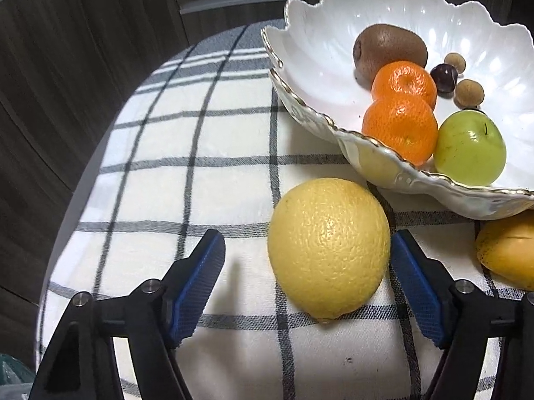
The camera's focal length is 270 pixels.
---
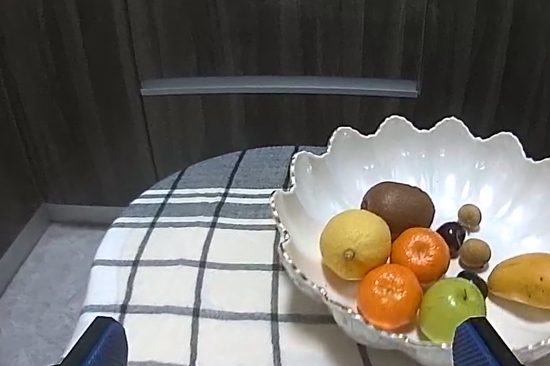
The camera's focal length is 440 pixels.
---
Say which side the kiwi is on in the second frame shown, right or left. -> right
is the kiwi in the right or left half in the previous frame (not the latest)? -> right
